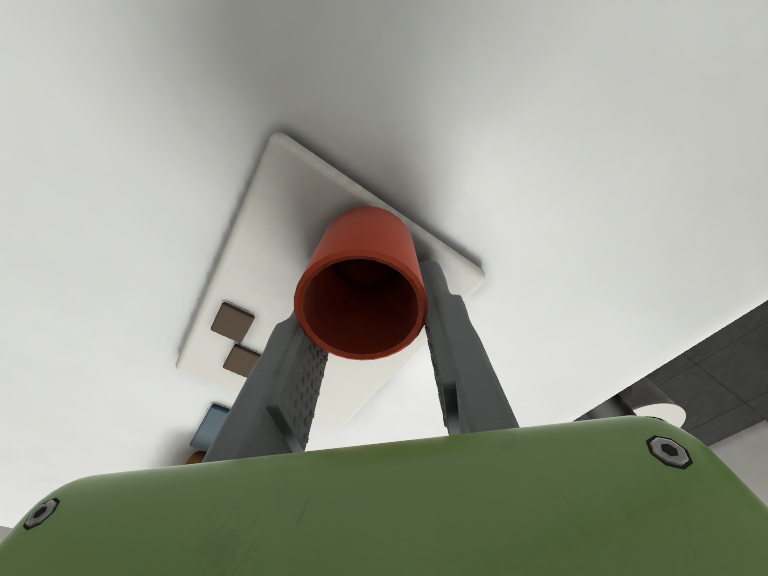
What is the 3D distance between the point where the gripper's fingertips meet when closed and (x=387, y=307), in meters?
0.03

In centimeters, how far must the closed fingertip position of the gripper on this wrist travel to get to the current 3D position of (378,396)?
10.1

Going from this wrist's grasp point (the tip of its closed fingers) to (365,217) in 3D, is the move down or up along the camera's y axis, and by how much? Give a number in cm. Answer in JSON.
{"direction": "up", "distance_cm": 2.3}

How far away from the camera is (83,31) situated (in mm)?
103

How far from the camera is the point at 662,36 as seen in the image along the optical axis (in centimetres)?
10.4

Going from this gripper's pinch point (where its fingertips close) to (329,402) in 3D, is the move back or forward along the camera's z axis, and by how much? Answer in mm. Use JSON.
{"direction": "forward", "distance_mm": 46}

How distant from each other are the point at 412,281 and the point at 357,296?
0.177ft

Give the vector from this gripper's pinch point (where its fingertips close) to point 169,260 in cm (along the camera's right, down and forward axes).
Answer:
(-10.9, -1.0, 0.3)

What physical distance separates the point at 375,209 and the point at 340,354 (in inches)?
2.45

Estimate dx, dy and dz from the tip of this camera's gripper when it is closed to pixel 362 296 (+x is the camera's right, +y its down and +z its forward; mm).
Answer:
(-6, 9, -10)

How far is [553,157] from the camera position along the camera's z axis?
0.12m

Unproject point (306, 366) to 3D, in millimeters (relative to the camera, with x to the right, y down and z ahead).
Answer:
(-25, 26, 93)

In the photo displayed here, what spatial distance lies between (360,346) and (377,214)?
53mm

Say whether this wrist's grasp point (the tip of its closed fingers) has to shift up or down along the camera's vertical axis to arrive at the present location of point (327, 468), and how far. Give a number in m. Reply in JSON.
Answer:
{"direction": "down", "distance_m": 0.032}

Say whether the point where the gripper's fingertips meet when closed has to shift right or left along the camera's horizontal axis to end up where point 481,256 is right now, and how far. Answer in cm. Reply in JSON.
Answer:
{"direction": "right", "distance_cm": 5.6}

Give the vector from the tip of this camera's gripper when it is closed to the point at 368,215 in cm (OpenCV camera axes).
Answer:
(-0.2, -2.4, -3.4)

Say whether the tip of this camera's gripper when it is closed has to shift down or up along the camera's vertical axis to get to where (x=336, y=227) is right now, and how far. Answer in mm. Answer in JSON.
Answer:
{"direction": "up", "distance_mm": 19}

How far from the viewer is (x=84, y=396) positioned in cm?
20.3

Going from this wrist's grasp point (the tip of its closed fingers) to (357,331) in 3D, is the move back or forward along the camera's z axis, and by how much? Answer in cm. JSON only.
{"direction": "back", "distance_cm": 3.3}

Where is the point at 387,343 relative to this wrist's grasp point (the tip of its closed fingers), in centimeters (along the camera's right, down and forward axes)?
(0.6, 2.5, -4.2)
